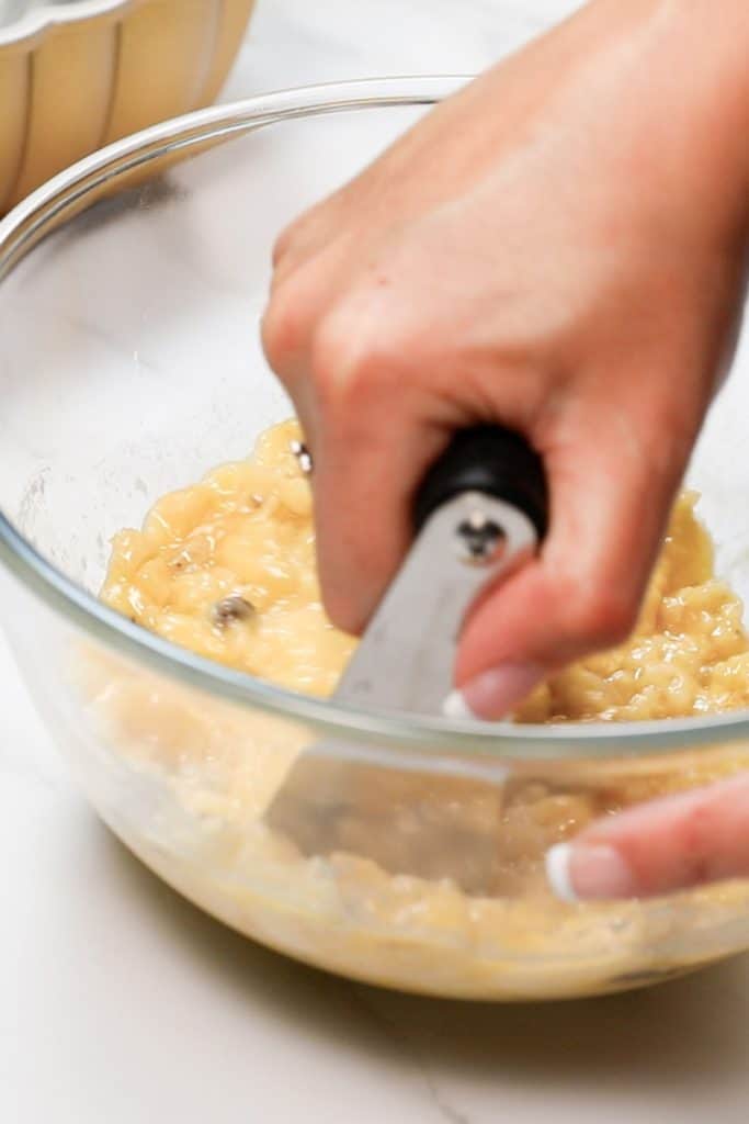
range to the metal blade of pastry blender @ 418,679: 20 inches
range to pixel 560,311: 19 inches
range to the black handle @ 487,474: 19 inches
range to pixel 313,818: 21 inches
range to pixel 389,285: 19 inches
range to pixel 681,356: 19 inches
